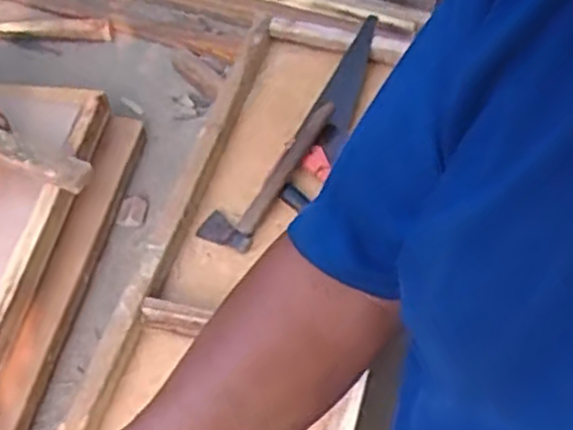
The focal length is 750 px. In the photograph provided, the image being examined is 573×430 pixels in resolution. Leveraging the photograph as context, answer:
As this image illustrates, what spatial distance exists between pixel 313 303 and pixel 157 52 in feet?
4.739

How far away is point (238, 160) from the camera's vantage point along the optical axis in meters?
1.320

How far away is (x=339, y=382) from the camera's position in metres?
0.474

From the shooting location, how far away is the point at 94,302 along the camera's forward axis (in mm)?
1537

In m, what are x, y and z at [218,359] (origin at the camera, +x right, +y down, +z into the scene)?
(-0.041, 0.085, 0.447)

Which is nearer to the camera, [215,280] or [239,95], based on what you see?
[215,280]

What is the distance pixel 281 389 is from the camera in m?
0.452

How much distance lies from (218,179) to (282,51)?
317 mm

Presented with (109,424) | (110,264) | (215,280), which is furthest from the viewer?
(110,264)

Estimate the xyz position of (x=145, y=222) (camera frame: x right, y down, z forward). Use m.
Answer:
(-0.308, 0.015, 1.626)

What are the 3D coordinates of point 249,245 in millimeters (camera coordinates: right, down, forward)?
(-63, 51, 1265)

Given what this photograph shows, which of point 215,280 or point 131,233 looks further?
point 131,233

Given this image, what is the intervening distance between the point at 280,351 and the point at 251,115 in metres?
0.943

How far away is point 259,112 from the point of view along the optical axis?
1.358 meters

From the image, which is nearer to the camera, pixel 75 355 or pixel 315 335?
pixel 315 335

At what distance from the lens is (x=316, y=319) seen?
1.475 ft

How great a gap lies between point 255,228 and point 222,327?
32.57 inches

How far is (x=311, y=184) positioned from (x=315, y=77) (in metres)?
0.237

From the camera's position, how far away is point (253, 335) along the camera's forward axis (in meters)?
0.440

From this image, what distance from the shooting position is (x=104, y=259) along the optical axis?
156.7 cm

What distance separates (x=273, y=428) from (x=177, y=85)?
143.4 cm

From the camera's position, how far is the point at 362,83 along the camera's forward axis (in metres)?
1.409

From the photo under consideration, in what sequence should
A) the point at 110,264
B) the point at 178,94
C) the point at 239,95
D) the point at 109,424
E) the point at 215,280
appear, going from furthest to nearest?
the point at 178,94
the point at 110,264
the point at 239,95
the point at 215,280
the point at 109,424
